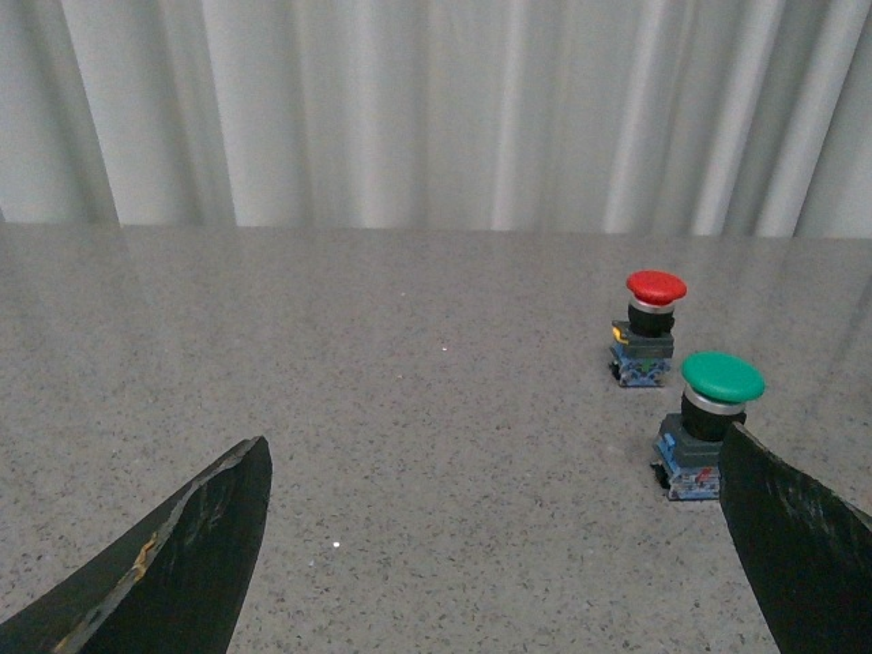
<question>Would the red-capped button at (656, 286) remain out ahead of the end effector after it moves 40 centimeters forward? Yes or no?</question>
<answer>No.</answer>
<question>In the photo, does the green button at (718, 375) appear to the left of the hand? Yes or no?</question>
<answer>No.</answer>
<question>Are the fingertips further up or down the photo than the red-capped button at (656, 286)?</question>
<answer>The fingertips are further down in the photo.</answer>
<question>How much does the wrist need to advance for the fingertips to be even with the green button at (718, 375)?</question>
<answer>The green button at (718, 375) is 13.9 centimeters ahead.</answer>
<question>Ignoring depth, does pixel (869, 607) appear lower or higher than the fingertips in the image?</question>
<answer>Pixel (869, 607) is lower in the image.</answer>
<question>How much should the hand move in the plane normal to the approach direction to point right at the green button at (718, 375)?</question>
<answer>The alignment correction needed for the green button at (718, 375) in the end effector's frame is 12.8 centimeters right and 8.1 centimeters down.</answer>
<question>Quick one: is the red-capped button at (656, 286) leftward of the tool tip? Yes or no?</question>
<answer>No.</answer>
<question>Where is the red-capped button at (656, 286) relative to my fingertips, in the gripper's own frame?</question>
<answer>It's 13.3 centimeters right, 8.2 centimeters down and 24.1 centimeters forward in the gripper's frame.</answer>
